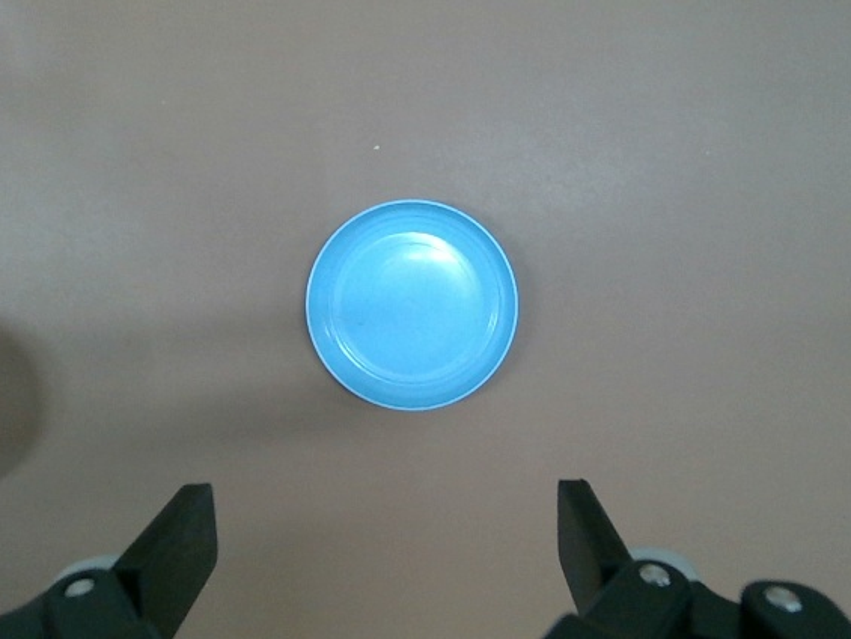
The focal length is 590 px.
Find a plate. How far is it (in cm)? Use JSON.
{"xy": [413, 296], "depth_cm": 55.8}
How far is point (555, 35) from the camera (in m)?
0.544
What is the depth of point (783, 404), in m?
0.565
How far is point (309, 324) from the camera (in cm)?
54.5
